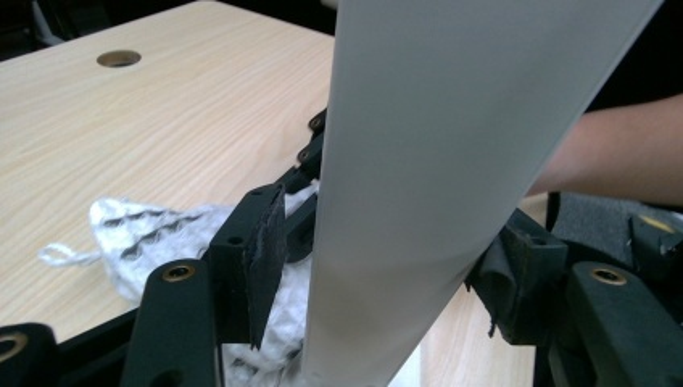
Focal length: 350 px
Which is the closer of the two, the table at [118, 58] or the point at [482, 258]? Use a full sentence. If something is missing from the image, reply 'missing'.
Of the table at [118, 58] and the point at [482, 258], the shallower in depth is the point at [482, 258].
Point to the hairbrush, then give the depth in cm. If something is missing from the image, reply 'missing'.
missing
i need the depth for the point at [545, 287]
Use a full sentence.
The point at [545, 287] lies at roughly 7.2 centimetres from the camera.
